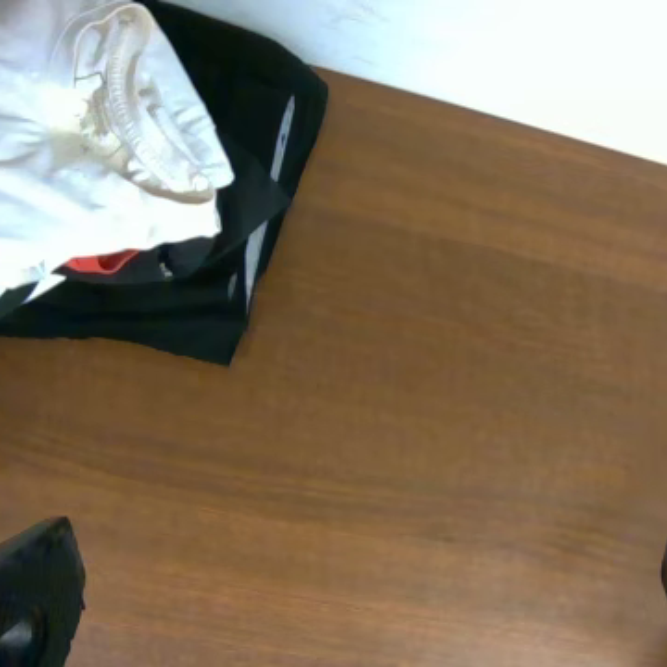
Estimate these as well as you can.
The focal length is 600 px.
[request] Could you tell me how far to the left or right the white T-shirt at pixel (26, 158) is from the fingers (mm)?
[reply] Approximately 233 millimetres to the left.
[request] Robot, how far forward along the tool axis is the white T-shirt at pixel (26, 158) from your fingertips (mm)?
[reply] Approx. 333 millimetres.
